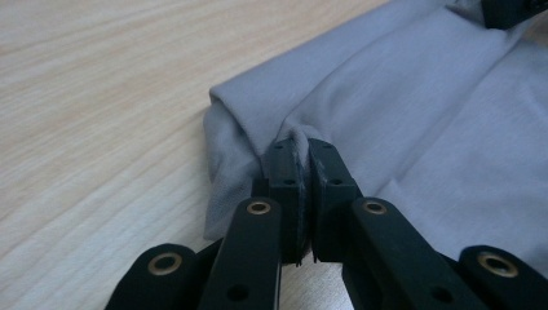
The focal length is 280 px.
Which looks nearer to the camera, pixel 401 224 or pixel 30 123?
pixel 401 224

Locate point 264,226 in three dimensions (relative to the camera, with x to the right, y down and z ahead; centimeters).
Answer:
(-0.2, 1.7, 6.6)

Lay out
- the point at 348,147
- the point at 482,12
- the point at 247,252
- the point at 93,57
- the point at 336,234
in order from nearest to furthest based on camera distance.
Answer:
1. the point at 247,252
2. the point at 336,234
3. the point at 348,147
4. the point at 93,57
5. the point at 482,12

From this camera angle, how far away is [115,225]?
114 mm

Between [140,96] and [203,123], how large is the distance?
0.04 m

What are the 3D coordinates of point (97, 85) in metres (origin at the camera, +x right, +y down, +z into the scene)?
(-0.092, -0.036, 0.146)

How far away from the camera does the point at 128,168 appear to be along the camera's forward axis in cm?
12.6

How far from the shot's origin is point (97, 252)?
0.357ft

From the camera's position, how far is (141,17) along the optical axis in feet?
0.57

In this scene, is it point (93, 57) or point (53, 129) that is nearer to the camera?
point (53, 129)

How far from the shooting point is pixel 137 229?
114 mm

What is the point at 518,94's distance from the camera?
0.16 m

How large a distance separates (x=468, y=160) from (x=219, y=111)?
0.11 metres

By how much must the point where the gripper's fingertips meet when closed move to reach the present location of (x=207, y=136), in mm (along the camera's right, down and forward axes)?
(-39, -16, 12)

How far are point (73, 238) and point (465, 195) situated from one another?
0.15 m

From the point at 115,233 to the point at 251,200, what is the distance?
0.234 ft

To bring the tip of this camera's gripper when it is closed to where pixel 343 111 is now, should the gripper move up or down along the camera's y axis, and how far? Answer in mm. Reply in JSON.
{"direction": "up", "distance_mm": 27}

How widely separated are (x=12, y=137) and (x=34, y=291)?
0.234 ft

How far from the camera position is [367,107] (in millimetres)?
131

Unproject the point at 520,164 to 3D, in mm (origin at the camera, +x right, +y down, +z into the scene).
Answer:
(110, 4, 124)

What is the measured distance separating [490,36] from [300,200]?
0.580 ft

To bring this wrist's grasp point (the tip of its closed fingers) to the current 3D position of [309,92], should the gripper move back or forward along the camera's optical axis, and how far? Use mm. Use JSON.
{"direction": "forward", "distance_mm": 21}

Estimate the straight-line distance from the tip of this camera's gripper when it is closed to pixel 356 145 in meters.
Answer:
0.03

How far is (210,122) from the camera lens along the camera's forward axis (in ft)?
0.41

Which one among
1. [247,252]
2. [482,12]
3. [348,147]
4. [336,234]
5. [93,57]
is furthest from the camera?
[482,12]

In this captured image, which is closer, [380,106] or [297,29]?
[380,106]

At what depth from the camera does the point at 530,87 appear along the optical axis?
162 mm
